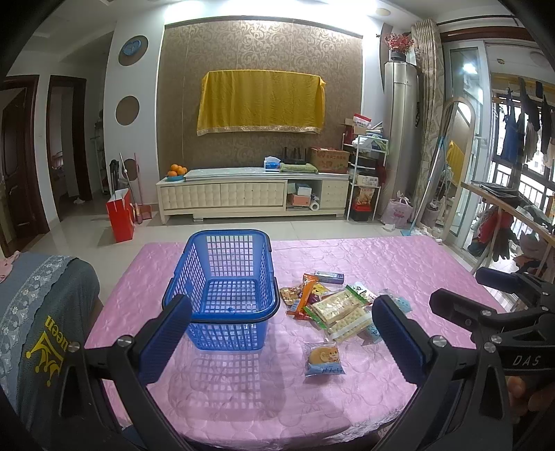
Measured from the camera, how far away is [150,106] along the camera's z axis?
4.859ft

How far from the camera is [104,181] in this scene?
241.5cm

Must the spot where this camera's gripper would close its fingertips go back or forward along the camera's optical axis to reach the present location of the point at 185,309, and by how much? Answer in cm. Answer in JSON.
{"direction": "back", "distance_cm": 3.2}

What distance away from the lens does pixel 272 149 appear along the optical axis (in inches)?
76.05

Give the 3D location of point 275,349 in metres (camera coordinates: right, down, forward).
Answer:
(-0.010, 0.212, 0.347)

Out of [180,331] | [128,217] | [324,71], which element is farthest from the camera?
[324,71]

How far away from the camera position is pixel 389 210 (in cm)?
183.2

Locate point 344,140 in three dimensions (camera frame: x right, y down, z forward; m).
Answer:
(0.635, -0.922, 1.913)

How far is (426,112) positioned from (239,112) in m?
1.810

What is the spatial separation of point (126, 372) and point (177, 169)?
1.879 metres

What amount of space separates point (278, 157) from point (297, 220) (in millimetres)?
649

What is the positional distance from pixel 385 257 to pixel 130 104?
7.845 feet

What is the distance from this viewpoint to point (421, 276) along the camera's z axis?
1.785 feet

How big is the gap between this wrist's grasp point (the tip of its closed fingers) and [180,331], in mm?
67

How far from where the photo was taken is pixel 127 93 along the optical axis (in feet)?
4.382

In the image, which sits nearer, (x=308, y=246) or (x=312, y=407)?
(x=312, y=407)

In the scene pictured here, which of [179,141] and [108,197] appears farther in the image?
[108,197]

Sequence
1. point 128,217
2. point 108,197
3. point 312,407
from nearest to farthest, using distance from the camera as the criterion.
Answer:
point 312,407 → point 128,217 → point 108,197

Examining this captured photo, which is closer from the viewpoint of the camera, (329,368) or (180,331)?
(180,331)

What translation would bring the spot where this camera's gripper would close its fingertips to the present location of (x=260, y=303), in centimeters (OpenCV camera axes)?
(-4.3, 11.5, 30.4)

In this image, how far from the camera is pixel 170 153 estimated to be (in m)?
1.777

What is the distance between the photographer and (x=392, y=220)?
1842 mm

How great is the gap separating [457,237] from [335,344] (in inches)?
77.69

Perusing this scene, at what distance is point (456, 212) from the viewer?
152.4 centimetres

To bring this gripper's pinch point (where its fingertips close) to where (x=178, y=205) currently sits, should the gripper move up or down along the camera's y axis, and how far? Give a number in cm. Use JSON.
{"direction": "up", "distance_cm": 26.9}

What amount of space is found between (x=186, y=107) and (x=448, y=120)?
8.471ft

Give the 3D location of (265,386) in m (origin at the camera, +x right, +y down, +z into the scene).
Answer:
(-0.025, 0.248, 0.276)
